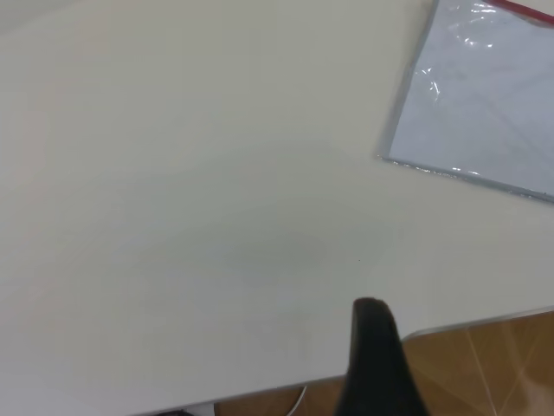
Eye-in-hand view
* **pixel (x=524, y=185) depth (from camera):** 51.2 cm.
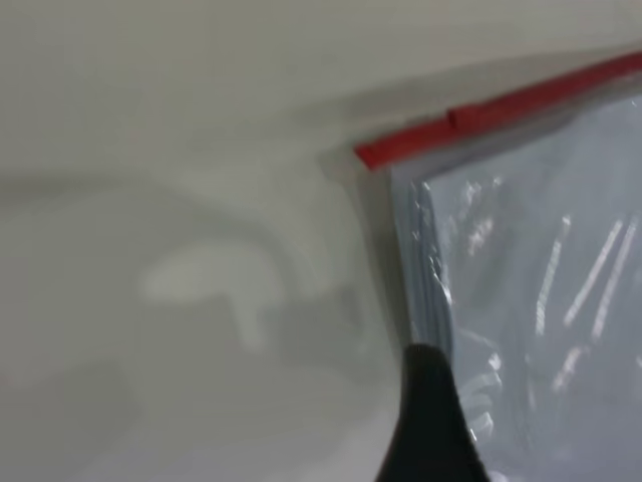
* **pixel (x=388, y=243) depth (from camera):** 24.3 cm.
